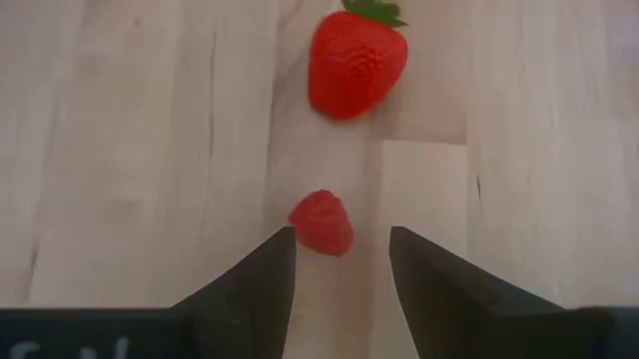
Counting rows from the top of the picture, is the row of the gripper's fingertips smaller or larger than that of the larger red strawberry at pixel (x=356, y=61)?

larger

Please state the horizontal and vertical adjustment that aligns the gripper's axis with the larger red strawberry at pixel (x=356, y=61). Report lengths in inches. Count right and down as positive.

(0.2, -2.2)

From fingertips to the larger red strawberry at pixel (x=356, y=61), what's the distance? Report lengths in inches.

2.6

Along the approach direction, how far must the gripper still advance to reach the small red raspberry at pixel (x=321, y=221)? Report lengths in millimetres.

19

